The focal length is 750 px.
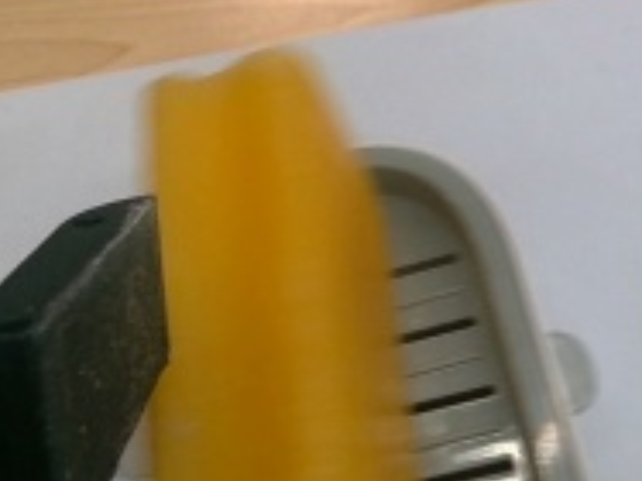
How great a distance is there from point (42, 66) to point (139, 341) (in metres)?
0.19

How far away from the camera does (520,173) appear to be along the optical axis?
0.778ft

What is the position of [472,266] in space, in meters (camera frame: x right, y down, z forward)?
(0.035, 0.006, 0.171)

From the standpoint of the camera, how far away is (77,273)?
0.279 feet

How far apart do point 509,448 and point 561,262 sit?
0.277ft

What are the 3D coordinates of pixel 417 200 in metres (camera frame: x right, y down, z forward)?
(0.024, -0.010, 0.181)

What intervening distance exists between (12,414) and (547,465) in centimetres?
10.8

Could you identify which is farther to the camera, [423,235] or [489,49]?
[489,49]

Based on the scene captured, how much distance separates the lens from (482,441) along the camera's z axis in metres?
0.16

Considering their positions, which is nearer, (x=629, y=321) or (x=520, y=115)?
(x=629, y=321)

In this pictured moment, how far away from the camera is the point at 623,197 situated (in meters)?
0.23

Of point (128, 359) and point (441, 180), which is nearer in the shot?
point (128, 359)

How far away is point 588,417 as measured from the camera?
20.2 cm

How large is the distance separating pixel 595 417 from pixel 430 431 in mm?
67

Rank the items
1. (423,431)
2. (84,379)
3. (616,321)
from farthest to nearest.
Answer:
(616,321) > (423,431) > (84,379)

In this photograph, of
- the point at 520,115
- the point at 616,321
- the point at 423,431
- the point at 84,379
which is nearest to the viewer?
the point at 84,379

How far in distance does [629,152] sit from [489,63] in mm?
57

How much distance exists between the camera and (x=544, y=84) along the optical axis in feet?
0.83

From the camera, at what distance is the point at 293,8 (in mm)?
283

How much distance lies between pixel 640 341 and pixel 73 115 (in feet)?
0.61

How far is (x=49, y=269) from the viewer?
0.09 metres

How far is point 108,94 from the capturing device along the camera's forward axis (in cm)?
24.0

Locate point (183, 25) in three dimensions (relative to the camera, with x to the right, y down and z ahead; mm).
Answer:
(-49, -78, 276)
